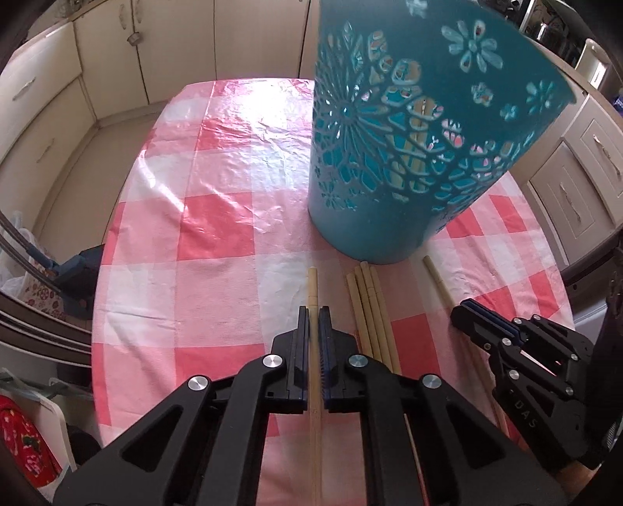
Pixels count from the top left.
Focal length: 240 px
less depth (the surface at (421, 197) vs the surface at (410, 267)): surface at (421, 197)
the surface at (273, 400) depth estimate (centimetres): 6.6
the red-and-white checked tablecloth at (217, 234) camera distance (centimetres): 15.7
the teal cut-out basket at (389, 217)-to-surface at (459, 318) depth gap (centimetres): 2.6
farther target (the surface at (496, 212), the surface at (146, 289)): surface at (496, 212)
depth reading for the surface at (338, 206) (centimetres): 13.1
